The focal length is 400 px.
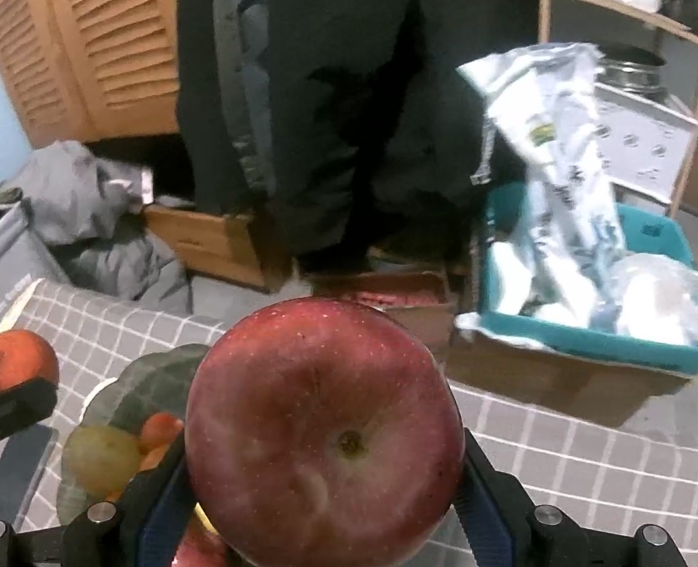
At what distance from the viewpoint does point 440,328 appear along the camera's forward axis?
70.9 centimetres

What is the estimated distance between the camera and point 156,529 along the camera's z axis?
0.063 m

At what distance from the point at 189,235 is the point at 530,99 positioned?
773 millimetres

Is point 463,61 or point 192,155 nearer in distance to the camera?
point 463,61

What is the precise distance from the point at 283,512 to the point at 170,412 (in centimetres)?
34.3

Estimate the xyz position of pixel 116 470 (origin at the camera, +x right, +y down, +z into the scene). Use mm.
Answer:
(-194, 152, 268)

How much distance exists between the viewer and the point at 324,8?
0.367m

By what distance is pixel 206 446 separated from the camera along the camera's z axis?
0.073 meters

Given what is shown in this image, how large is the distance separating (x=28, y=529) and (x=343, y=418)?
436 millimetres

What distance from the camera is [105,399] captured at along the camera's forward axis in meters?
0.331

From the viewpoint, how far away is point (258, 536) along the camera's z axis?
0.068 metres

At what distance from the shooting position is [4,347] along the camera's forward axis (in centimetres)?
12.8

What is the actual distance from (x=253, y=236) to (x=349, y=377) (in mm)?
777

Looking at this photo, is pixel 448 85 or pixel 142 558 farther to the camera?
pixel 448 85

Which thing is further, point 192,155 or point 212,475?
point 192,155

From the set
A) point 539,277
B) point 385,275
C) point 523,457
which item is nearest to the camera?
point 523,457

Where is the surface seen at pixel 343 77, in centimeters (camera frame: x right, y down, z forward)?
(-0.4, -23.3, 41.1)

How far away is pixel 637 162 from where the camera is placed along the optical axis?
0.520 metres

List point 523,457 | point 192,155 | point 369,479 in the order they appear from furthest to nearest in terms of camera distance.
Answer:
point 192,155 > point 523,457 > point 369,479

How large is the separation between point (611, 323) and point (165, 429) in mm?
514

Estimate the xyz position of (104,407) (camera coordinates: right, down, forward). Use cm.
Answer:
(-23.8, 11.5, 32.6)

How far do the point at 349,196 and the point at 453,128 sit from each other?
17.1cm

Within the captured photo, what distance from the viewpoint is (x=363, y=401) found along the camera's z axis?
0.258 ft
